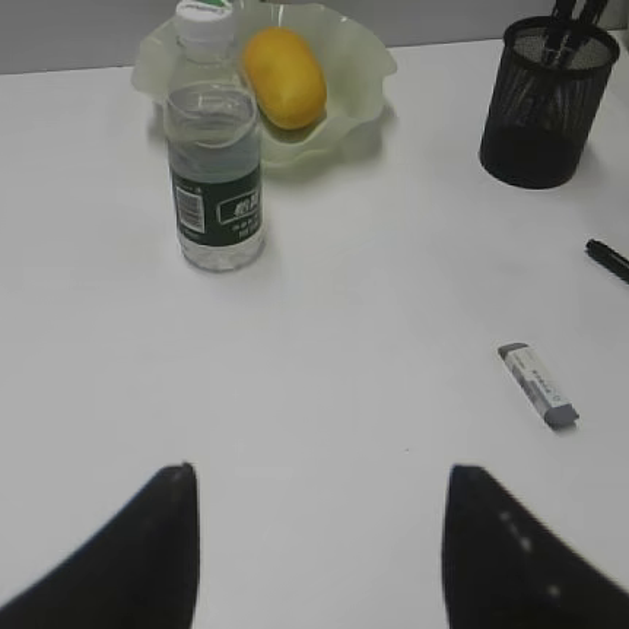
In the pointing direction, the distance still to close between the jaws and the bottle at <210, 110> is 0.32 meters.
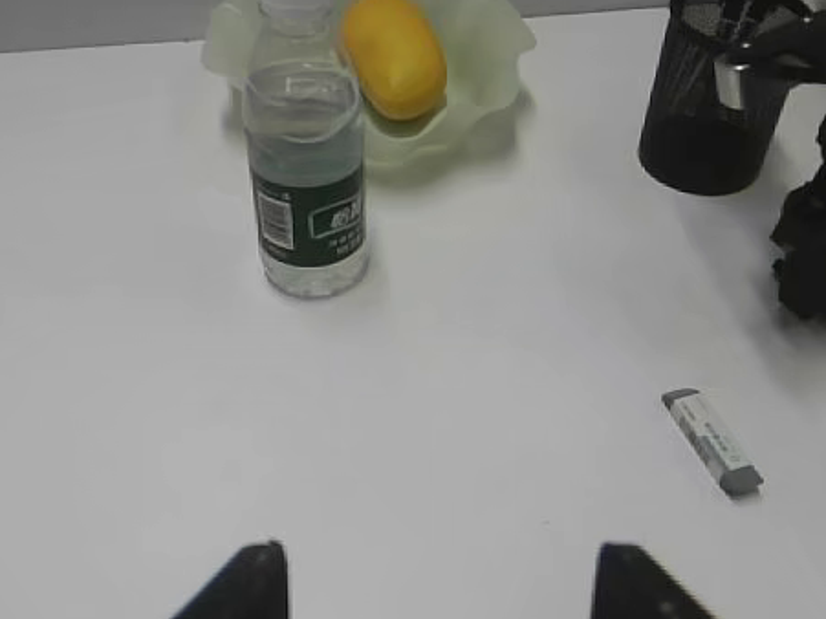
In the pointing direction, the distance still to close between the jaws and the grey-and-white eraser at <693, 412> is 0.30 meters.
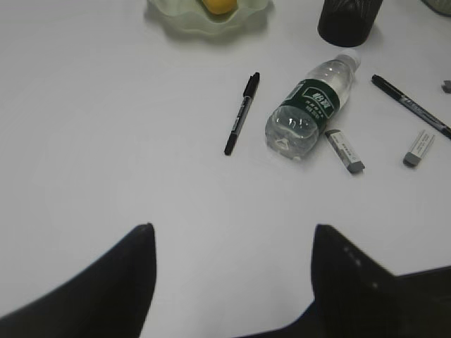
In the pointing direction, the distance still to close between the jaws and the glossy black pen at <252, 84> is 0.37 meters.
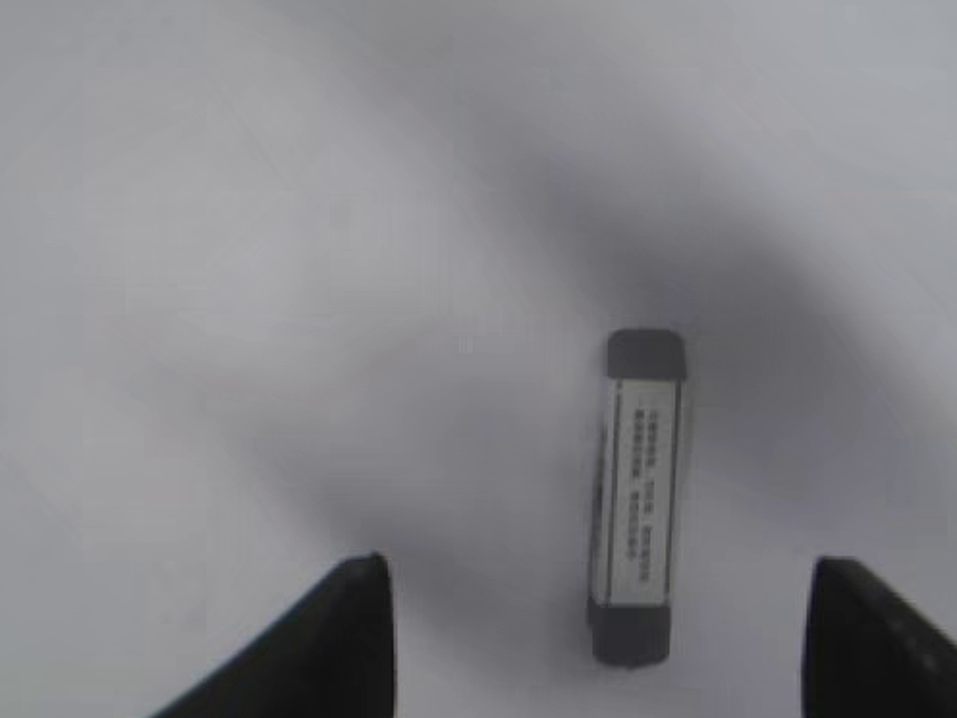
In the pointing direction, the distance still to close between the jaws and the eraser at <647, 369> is 0.07 meters.
